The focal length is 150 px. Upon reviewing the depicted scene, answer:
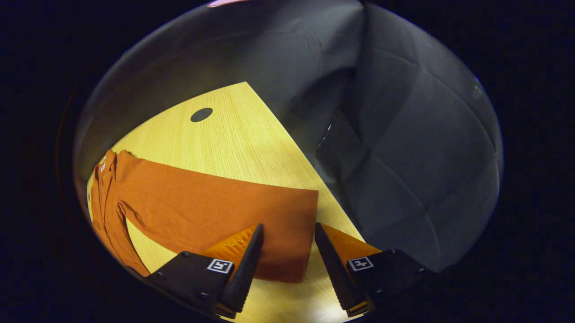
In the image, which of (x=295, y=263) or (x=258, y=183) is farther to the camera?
(x=258, y=183)

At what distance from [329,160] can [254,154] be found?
1.586 ft

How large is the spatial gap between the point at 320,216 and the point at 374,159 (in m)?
0.355

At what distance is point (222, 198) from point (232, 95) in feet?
0.952

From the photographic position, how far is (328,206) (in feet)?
0.510

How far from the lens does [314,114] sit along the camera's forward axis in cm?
50.7

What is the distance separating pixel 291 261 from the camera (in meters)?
0.117

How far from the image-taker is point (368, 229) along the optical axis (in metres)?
0.494

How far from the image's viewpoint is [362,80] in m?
0.327

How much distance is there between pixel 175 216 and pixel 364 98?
21.13 inches

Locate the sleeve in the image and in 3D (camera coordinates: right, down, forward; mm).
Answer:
[202, 202], at (-108, 52, 152)

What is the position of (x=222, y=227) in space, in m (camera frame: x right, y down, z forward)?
(-0.074, 0.079, 0.135)

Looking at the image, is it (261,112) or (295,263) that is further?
(261,112)

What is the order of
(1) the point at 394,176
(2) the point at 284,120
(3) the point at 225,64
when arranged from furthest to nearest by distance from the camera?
(2) the point at 284,120 > (1) the point at 394,176 > (3) the point at 225,64

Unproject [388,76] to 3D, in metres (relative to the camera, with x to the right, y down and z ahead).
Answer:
(0.269, -0.272, 0.240)

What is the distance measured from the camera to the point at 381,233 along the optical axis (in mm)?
435

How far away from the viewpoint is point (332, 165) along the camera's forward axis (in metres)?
0.616

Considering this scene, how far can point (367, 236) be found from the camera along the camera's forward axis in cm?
50.1
